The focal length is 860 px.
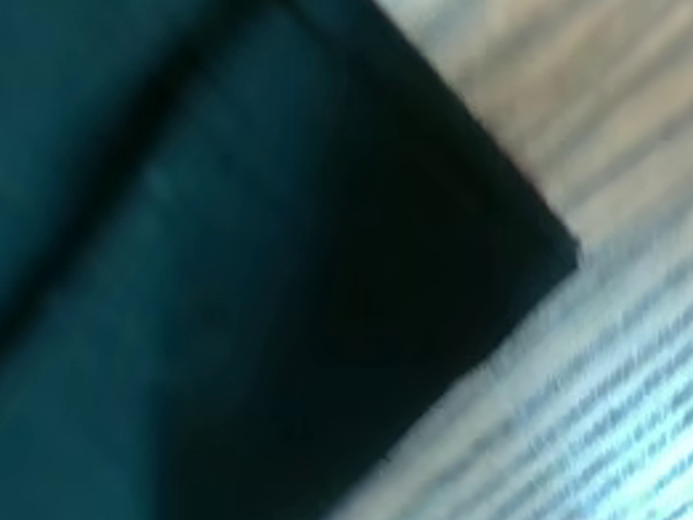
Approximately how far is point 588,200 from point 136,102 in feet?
0.21

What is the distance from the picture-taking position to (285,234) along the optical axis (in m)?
0.12

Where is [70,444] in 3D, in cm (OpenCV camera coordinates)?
(-4.2, 2.9, 13.5)

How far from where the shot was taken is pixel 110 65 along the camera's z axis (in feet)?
0.40

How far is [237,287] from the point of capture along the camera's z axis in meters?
0.13

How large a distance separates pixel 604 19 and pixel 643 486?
7.0cm

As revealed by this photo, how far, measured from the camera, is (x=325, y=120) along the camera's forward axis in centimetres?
12.1

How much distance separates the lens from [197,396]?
0.433 ft

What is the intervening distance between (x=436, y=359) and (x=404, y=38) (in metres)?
0.05

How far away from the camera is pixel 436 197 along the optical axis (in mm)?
122

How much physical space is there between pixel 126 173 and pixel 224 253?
0.02 meters

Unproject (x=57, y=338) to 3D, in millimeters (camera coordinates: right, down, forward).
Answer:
(-43, 12, 131)

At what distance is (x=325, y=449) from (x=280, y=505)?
12 millimetres

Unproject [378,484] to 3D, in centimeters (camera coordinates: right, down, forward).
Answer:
(0.5, 3.5, 13.3)

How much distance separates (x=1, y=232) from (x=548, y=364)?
0.08 m

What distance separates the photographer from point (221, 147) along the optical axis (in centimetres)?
12.3

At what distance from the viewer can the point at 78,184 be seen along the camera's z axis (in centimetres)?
12.5

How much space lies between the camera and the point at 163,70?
4.75 inches
